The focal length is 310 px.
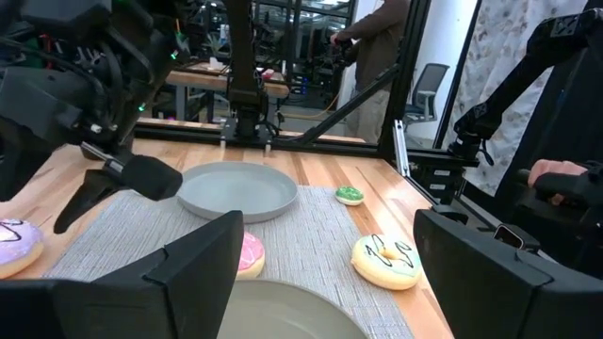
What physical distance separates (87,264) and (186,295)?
33.2cm

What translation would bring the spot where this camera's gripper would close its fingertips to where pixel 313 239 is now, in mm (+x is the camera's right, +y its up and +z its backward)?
(3, -72, -308)

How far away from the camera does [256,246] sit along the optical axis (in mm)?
343

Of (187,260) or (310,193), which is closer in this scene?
(187,260)

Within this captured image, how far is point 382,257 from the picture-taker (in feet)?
1.17

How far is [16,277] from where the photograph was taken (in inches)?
11.54

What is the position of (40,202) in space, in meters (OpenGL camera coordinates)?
(-0.360, -0.040, -0.412)

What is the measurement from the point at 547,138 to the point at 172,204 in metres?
2.21

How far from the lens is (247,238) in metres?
0.35

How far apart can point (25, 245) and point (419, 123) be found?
374.8cm

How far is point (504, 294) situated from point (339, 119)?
70.9cm

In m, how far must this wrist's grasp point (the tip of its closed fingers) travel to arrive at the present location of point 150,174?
0.21

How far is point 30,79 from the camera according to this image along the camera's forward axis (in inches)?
8.39

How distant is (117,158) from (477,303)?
29.5cm

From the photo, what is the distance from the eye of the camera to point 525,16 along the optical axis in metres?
2.01

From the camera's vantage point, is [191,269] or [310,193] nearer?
[191,269]

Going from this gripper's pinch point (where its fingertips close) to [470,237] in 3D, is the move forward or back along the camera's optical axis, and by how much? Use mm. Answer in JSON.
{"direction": "back", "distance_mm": 30}

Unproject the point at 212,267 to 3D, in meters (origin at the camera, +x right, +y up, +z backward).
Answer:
(-0.024, -0.025, -0.080)

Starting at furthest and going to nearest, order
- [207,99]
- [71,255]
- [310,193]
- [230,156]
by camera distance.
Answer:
1. [207,99]
2. [230,156]
3. [310,193]
4. [71,255]

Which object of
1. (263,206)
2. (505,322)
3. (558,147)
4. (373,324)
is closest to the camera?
(505,322)

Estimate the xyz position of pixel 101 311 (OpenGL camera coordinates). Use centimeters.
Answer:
(-2.9, -2.0, -4.3)

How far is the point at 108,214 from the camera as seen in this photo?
40.9 cm

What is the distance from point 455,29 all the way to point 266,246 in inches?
140.61

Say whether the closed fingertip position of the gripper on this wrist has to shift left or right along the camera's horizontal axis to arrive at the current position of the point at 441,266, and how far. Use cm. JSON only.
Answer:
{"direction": "right", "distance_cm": 3.0}

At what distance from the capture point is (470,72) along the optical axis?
2.52 metres

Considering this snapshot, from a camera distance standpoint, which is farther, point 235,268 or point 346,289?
point 346,289

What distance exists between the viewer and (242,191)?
0.52 m
